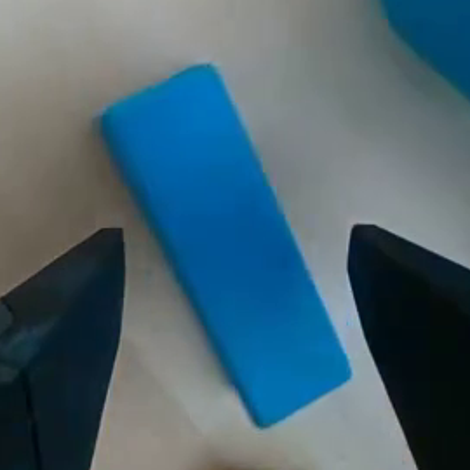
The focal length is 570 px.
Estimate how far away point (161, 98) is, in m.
0.117
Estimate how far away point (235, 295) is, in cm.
12.2
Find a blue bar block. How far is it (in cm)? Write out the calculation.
Position in the image: (223, 270)
Edges: (151, 86), (309, 403)
Apparent size = √((309 - 151)² + (403 - 86)²) = 354 px
Real size ≈ 7.9 cm
Distance = focal length · real size / apparent size = 570 · 7.9 / 354 = 12.7 cm
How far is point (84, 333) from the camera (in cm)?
8.3
